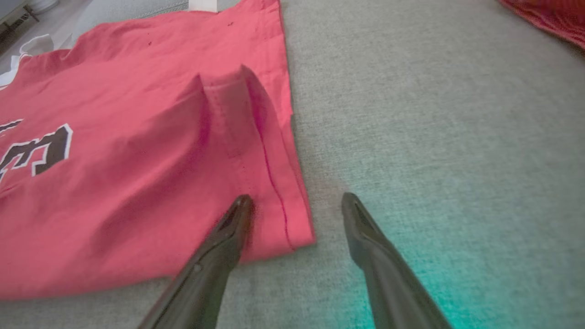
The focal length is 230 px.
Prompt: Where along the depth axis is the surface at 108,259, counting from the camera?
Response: around 0.096 m

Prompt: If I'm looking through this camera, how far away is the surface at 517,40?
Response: around 0.133 m

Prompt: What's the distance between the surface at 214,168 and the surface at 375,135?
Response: around 0.081 m

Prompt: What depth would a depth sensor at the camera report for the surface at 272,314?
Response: around 0.087 m

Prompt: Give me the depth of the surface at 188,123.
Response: around 0.095 m

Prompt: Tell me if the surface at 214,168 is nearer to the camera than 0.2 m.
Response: yes

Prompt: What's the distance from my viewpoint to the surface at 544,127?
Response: around 0.103 m

